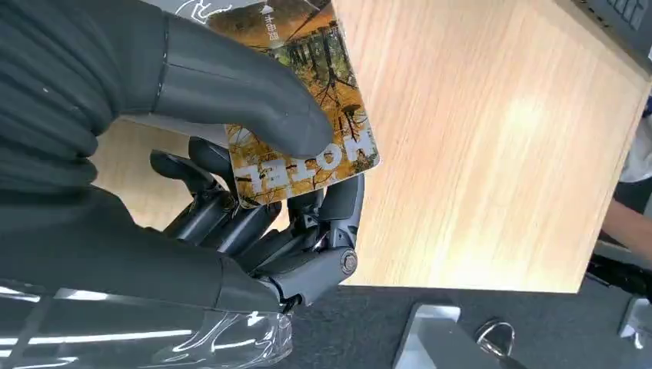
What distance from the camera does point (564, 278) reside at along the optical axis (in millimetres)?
423

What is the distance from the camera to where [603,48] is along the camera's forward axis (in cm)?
34.2

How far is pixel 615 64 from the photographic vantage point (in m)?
0.357

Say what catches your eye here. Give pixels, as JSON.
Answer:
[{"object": "pale wooden table", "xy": [491, 154]}, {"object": "card", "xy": [349, 122]}]

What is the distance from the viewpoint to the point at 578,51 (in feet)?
1.078

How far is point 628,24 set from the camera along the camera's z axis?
321 mm

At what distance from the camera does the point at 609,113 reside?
14.73 inches

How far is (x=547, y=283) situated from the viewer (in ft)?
1.342

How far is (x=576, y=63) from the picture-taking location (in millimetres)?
332
